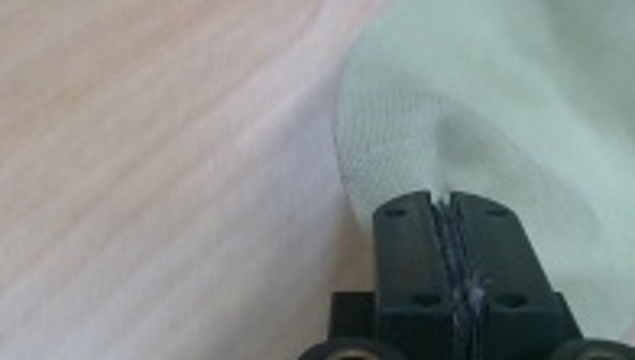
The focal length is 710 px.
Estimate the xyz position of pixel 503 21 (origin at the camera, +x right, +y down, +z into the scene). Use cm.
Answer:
(4.7, -3.9, 17.5)

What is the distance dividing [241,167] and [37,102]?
49 mm

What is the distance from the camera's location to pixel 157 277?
0.147 m

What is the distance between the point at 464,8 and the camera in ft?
0.579

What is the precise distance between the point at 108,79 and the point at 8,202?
0.036m

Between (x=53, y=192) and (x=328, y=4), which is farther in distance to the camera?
(x=328, y=4)

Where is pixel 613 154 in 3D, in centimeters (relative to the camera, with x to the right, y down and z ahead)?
(7.0, -0.6, 16.1)

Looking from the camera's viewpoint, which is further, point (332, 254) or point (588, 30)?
point (588, 30)

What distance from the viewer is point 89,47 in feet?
0.571

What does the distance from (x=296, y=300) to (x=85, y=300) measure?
42mm

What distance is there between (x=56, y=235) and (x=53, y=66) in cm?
4.4

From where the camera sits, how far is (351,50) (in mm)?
174

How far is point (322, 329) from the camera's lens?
0.142 m

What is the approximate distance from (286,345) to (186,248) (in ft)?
0.098

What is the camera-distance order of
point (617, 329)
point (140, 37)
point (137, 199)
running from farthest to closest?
point (140, 37), point (137, 199), point (617, 329)

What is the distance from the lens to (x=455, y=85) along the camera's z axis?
16.5 centimetres

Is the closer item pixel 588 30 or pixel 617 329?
pixel 617 329

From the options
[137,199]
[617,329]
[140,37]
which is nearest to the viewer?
[617,329]

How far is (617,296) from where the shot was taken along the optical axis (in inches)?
5.44

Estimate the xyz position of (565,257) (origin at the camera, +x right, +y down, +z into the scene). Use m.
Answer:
(0.051, 0.016, 0.140)

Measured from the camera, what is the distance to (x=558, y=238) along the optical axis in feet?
0.468

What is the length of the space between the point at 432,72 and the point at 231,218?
5.8cm

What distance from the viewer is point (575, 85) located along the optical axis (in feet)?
0.551
